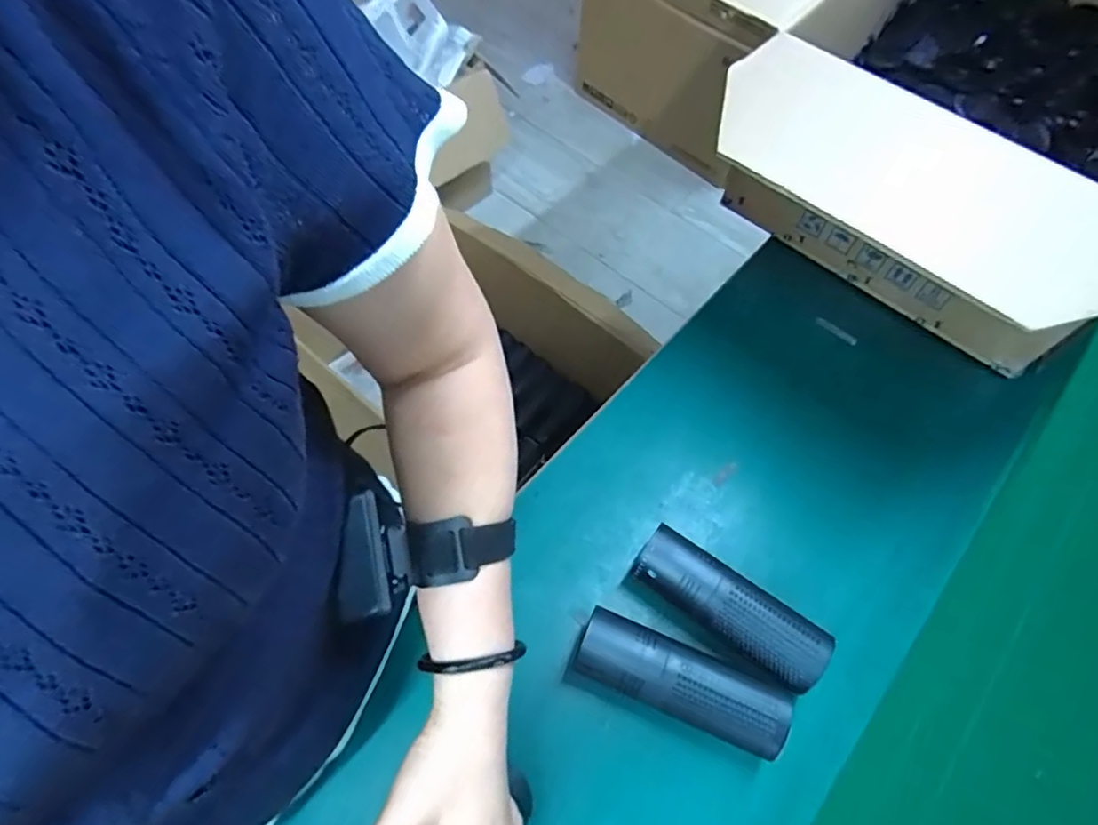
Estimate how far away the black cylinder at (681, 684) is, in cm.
47.5
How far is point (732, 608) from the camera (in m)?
0.481
